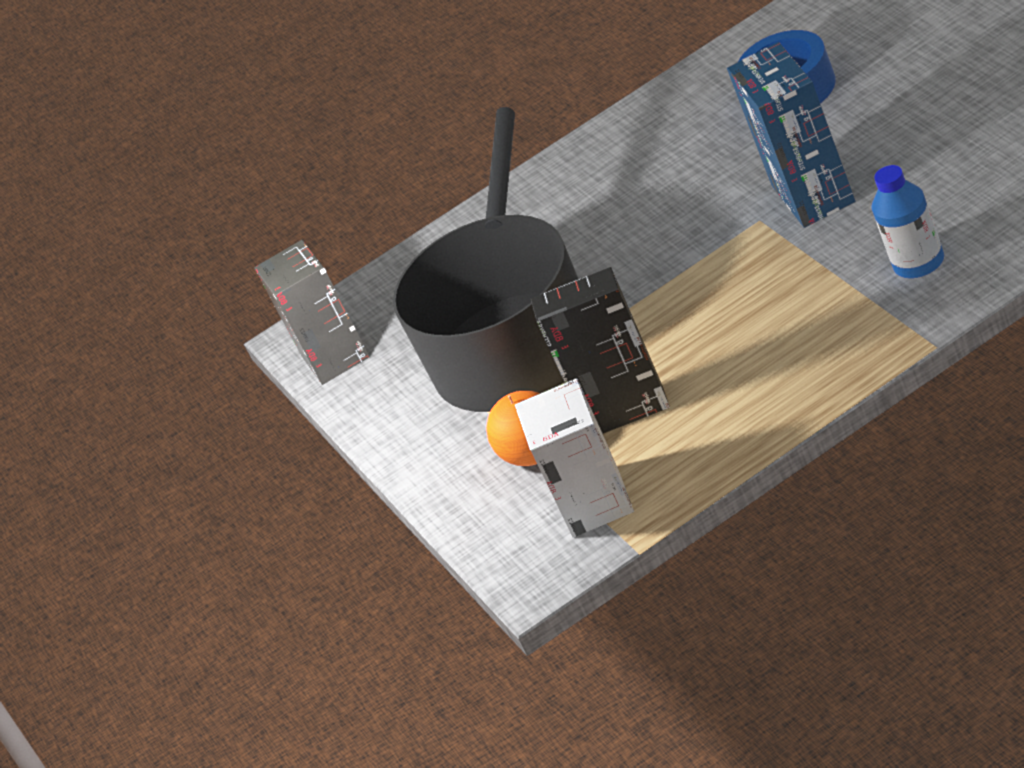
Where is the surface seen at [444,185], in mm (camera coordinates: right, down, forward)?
(-107, -313, 4745)

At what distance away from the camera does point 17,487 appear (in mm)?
4548

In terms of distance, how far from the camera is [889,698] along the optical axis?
3.601m

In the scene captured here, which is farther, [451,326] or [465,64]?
[465,64]

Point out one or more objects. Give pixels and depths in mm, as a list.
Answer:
- box (312, 312): 3378 mm

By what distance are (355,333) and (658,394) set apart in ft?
1.372

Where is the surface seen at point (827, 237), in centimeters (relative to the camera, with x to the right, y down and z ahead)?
(34.7, -16.1, 330.6)

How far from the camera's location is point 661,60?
4791 millimetres

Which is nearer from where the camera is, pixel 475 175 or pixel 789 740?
pixel 789 740

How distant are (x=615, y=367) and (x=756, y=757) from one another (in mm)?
684

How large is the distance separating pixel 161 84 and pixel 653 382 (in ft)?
7.630

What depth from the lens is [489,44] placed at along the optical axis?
16.429ft

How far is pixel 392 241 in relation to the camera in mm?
4681

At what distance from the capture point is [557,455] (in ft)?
9.902

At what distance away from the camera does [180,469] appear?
443.7 cm

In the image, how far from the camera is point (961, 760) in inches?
137.36

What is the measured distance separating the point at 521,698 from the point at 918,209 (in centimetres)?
98.2
